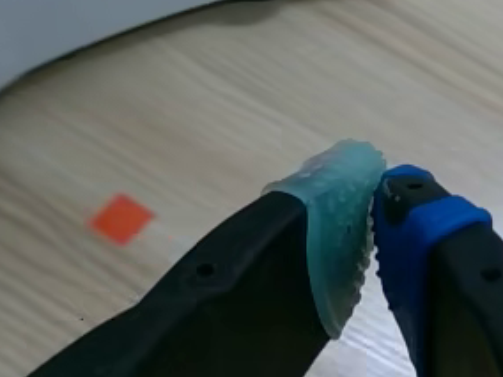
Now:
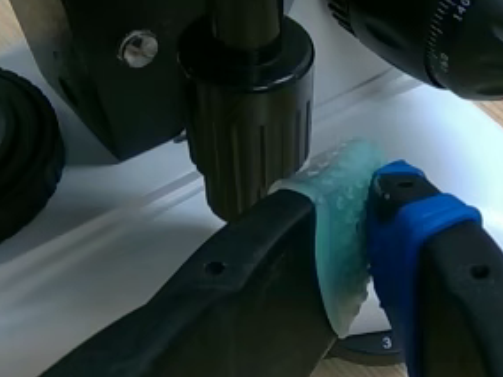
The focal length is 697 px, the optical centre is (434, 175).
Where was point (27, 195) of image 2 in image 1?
out of view
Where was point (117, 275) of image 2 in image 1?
out of view
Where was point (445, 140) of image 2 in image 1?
out of view
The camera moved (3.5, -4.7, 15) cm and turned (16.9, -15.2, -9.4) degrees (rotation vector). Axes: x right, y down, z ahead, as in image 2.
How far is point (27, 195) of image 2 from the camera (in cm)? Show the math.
In image 1: out of view, so can't triangulate
Estimated depth ≈ 16.8 cm
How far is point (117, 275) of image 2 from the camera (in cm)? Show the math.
In image 1: out of view, so can't triangulate
Estimated depth ≈ 17.7 cm
